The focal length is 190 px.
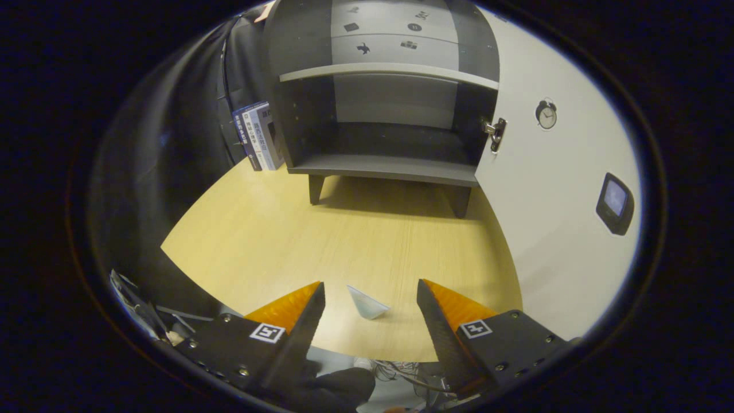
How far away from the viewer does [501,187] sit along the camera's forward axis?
0.20m

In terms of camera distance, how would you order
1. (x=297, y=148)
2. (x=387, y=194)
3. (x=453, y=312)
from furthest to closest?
(x=387, y=194) > (x=297, y=148) > (x=453, y=312)

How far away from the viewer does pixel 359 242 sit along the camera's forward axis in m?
0.34

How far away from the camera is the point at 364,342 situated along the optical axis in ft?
0.69

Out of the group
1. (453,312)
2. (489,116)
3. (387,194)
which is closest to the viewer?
(453,312)

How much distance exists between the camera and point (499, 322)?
0.202 ft

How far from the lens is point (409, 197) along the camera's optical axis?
1.386ft

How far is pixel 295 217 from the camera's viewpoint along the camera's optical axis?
0.40 metres

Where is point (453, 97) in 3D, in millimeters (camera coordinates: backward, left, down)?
(-402, -236, -383)

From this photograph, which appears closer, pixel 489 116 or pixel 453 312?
pixel 453 312

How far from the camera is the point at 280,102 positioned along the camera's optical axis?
23.0 centimetres

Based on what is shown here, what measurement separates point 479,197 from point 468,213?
0.08m

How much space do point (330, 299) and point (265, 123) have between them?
1.928 feet

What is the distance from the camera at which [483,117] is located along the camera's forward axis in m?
0.26

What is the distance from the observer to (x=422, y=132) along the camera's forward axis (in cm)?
43.8

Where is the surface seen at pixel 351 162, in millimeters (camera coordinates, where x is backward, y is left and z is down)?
(-318, 35, -104)

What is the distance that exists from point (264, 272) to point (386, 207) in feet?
0.96

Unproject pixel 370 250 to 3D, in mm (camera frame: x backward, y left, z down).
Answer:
(-328, 2, 75)

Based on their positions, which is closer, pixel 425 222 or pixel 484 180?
pixel 484 180

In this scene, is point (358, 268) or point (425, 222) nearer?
point (358, 268)

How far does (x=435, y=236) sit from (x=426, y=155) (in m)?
0.18

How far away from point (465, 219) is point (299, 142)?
383 mm

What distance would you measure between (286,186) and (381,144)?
0.29 meters
